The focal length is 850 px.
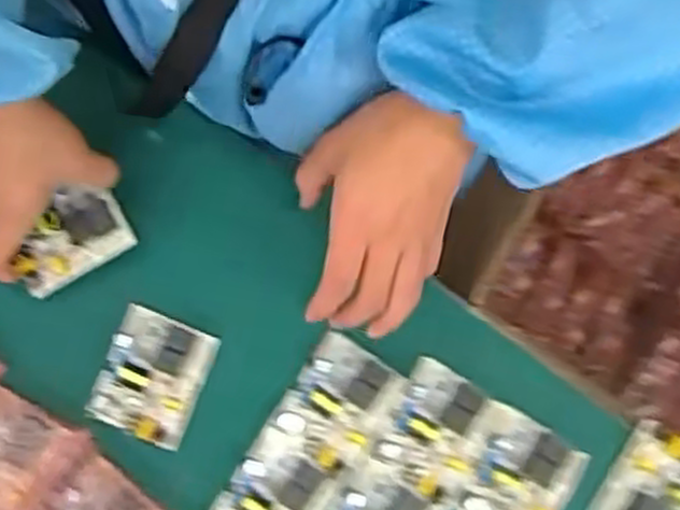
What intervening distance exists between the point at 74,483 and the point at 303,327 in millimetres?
200

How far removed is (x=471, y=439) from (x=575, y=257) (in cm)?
31.4

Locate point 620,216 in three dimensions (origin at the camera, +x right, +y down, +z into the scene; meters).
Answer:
(0.278, -0.042, 0.916)

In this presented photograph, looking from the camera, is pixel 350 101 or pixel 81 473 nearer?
pixel 350 101

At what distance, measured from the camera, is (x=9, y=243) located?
0.538 m

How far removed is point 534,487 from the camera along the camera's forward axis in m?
0.617

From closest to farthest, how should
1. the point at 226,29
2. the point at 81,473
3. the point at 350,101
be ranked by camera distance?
the point at 226,29 < the point at 350,101 < the point at 81,473

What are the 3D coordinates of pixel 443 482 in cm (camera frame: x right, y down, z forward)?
(6.6, 15.1, 60.4)

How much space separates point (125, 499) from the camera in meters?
0.566

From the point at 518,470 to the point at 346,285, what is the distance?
0.192m

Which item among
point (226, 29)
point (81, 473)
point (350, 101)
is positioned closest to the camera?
point (226, 29)

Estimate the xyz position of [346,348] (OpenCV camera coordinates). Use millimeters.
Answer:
(2, 64, 609)

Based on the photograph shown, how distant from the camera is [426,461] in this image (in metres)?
0.605

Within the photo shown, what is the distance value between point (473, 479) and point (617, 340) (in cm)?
33.5

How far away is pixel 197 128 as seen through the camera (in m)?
0.632

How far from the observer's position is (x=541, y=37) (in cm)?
42.4

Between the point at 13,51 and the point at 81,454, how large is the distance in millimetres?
281

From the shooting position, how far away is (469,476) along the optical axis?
0.617 metres

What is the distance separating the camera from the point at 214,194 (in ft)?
2.117

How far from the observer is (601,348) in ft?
2.921

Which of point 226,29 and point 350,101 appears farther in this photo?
point 350,101

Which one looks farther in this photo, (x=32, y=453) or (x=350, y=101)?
(x=32, y=453)

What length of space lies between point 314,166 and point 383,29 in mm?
104
